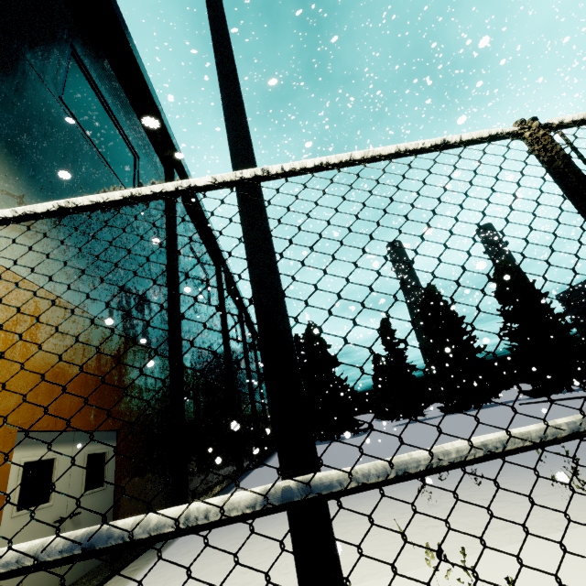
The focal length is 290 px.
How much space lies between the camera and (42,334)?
543cm

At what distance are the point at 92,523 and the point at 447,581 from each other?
6645mm

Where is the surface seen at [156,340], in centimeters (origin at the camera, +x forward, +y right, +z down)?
(1025, -479, 165)

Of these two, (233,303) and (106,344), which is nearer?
(106,344)

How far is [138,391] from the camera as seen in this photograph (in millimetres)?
8430

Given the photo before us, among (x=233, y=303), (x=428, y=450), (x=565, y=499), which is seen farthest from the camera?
(x=233, y=303)

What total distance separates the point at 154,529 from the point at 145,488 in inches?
347

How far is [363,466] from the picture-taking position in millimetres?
1104

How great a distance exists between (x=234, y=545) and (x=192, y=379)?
8502mm

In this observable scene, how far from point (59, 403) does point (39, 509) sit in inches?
65.4

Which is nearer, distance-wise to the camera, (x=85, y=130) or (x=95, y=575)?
(x=95, y=575)

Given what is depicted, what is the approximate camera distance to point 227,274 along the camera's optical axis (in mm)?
25875

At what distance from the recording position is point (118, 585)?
194 inches

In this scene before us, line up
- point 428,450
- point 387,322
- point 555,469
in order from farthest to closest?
point 387,322, point 555,469, point 428,450

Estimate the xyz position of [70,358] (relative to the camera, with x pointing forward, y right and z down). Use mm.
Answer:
(6000, -4566, 1341)

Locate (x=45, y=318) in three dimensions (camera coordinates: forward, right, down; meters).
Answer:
(5.56, -4.70, 0.48)

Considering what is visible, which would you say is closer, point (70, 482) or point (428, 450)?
point (428, 450)

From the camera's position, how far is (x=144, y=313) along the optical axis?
9.73m

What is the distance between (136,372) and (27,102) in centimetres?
685

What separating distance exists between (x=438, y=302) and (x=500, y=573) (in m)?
34.2

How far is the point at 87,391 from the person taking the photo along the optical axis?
6324mm

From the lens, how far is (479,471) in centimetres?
693

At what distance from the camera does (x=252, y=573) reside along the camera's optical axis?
4223 millimetres
